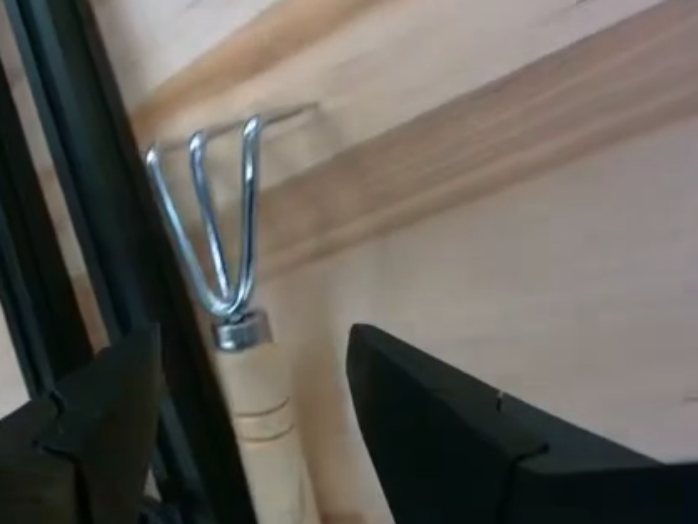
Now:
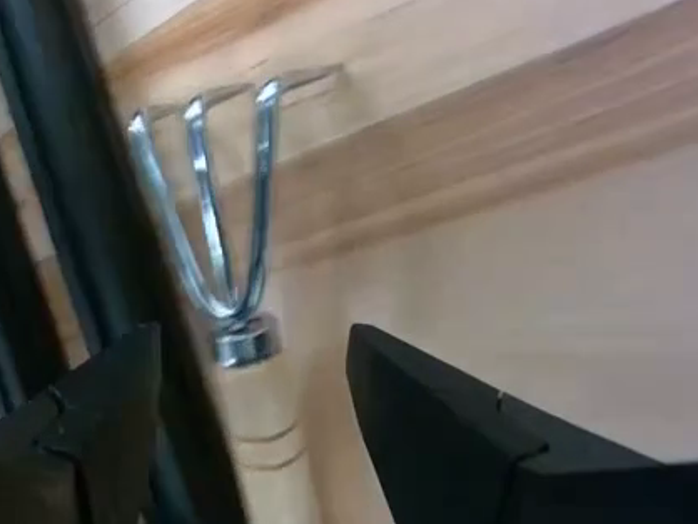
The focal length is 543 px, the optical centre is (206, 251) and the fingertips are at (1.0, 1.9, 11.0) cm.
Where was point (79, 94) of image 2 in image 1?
[106, 134]
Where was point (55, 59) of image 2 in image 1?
[88, 107]
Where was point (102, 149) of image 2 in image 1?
[126, 178]
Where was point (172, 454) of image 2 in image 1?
[182, 429]
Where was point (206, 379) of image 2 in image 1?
[211, 363]
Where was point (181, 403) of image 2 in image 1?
[191, 382]
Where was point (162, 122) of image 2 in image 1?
[173, 154]
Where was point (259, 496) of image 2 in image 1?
[256, 466]
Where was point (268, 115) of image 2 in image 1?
[256, 146]
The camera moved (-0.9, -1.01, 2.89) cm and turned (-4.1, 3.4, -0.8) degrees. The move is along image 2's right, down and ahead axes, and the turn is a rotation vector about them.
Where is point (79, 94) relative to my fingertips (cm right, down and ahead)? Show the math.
In image 1: (106, 134)
Lens distortion: small
Corrected for the turn = (106, 134) rotated by (4.1, -3.4, 0.8) degrees = (72, 89)
Parallax in x = 72 − 79 = -7 px, too small to triangulate
Estimated depth ≈ 16.2 cm
Right of the camera = (x − centre x) × depth / focal length = (79 − 206) × 16.2 / 543 = -3.8 cm
Down from the camera = (y − centre y) × depth / focal length = (94 − 251) × 16.2 / 543 = -4.7 cm
Offset = (right, down, depth) − fingertips = (-3.8, -4.7, 16.2) − (1.0, 1.9, 11.0) = (-4.8, -6.6, 5.2) cm
Between the fingers? no
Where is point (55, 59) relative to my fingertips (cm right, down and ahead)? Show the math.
In image 1: (88, 107)
Lens distortion: small
Corrected for the turn = (88, 107) rotated by (4.1, -3.4, 0.8) degrees = (53, 60)
Parallax in x = 53 − 55 = -2 px, too small to triangulate
Estimated depth ≈ 16.3 cm
Right of the camera = (x − centre x) × depth / focal length = (55 − 206) × 16.3 / 543 = -4.5 cm
Down from the camera = (y − centre y) × depth / focal length = (59 − 251) × 16.3 / 543 = -5.8 cm
Offset = (right, down, depth) − fingertips = (-4.5, -5.8, 16.3) − (1.0, 1.9, 11.0) = (-5.5, -7.7, 5.3) cm
Between the fingers? no
